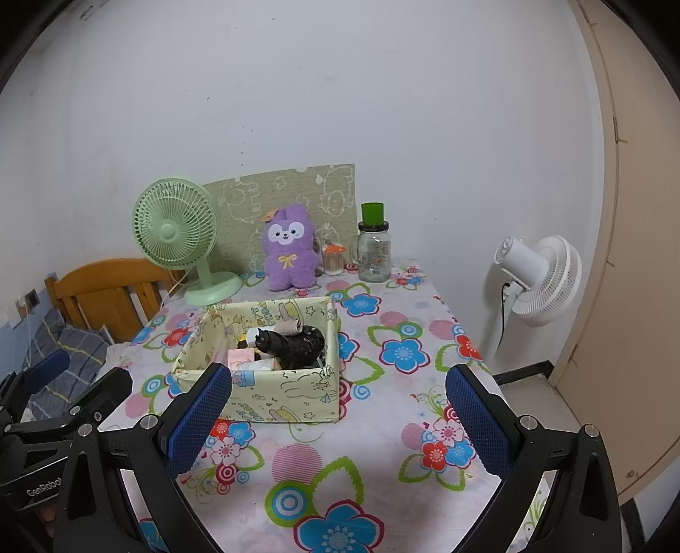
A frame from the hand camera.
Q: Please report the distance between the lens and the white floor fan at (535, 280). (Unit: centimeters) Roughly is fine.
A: roughly 59 centimeters
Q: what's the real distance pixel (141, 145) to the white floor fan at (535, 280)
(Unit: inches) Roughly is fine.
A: roughly 49 inches
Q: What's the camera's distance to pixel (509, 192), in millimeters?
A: roughly 665 millimeters
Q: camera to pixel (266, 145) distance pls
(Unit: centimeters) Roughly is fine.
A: roughly 60 centimeters
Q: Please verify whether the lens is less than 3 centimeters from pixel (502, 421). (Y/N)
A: N
